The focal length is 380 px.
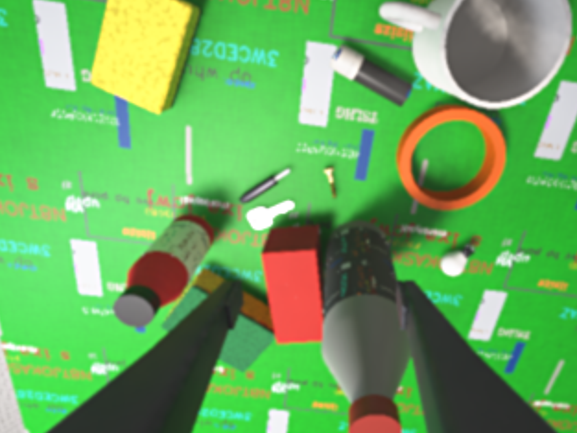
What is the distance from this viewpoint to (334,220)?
0.384 m

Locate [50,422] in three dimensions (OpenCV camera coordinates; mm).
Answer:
(-313, 277, 565)

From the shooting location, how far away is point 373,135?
1.122 ft

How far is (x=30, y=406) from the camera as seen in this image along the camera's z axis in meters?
0.554

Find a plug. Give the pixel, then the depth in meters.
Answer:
(262, 187), 0.367 meters

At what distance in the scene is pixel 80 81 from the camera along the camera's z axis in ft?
1.174

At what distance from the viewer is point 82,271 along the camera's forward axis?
1.471 ft

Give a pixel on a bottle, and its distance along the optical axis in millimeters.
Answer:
[364, 332], 244 millimeters

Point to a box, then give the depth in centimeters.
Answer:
(295, 282), 36.0 centimeters

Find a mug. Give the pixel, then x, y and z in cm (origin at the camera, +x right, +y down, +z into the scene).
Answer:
(491, 35), at (16.9, -15.0, 29.0)

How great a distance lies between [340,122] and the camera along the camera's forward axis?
34.1 cm

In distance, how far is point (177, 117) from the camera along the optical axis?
0.360m

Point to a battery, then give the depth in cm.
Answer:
[371,76], 30.1 cm

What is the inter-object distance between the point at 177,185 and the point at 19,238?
0.612 ft

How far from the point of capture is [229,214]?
0.396 metres

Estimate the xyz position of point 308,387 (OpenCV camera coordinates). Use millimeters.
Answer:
(30, 218, 489)
